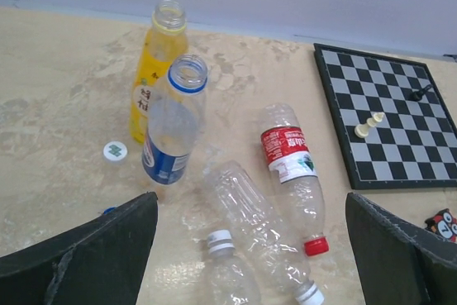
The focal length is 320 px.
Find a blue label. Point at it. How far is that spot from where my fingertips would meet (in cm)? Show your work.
Where the fingertips would meet: pixel (250, 198), depth ~ 14.8 cm
Blue label: pixel (164, 168), depth ~ 33.1 cm
Ahead = object depth - fingertip depth = 33.1 - 14.8 = 18.3 cm
Right of the fingertips ~ -9.8 cm
Down from the fingertips ~ -0.1 cm
Straight-line distance = sqrt(ahead**2 + right**2 + down**2) = sqrt(18.3**2 + (-9.8)**2 + (-0.1)**2) = 20.8 cm
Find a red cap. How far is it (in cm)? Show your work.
Position in the image: (315, 246)
Edges: (305, 249), (327, 243)
Span in the image = sqrt((327 - 305)**2 + (249 - 243)**2) = 23 px
True span ~ 3.1 cm
Depth = focal length * true span / span in the image = 320 * 3.1 / 23 = 43.1 cm
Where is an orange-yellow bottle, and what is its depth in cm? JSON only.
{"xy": [166, 40], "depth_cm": 29.9}
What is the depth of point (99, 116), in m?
0.443
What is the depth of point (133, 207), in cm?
12.1
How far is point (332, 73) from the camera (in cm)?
63.3
